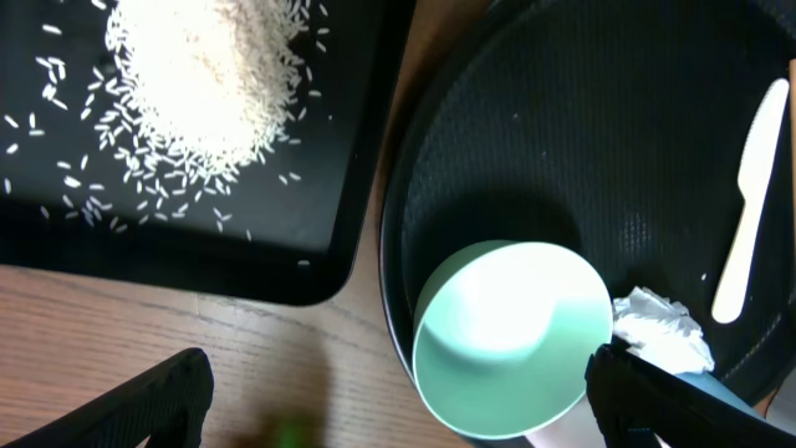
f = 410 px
Along the direction of approach, how far does the shallow black tray near (289, 268) lie ahead of the tips?
Options: 27 centimetres | 6 centimetres | 13 centimetres
Answer:
13 centimetres
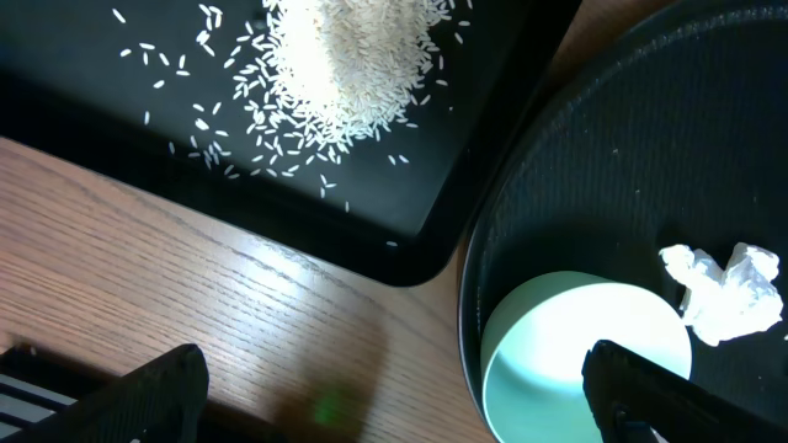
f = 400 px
Along the direction of approach, how far does the rectangular black tray near (78, 92) lie ahead of the tips?
Options: 15 centimetres | 7 centimetres | 59 centimetres | 29 centimetres
Answer:
15 centimetres
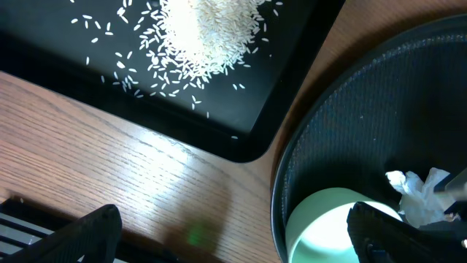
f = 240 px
Along the direction of approach, how far does the tissue near (422, 209) lie ahead of the tips?
Options: 3 centimetres | 11 centimetres | 6 centimetres
Answer:
11 centimetres
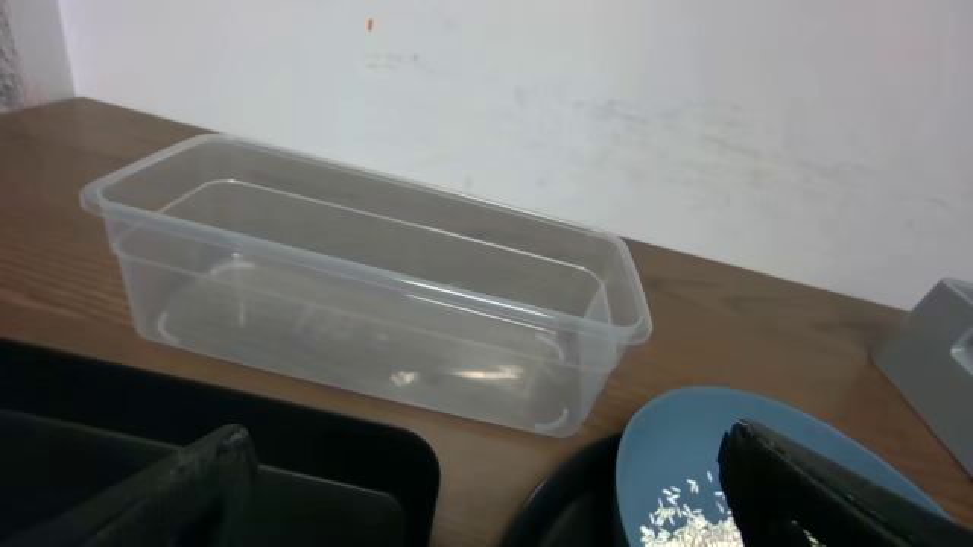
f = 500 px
Along the direction of approach, how far does the shallow black tray near (345, 491) lie ahead of the tips?
Options: 17 centimetres | 4 centimetres | 11 centimetres | 7 centimetres
Answer:
11 centimetres
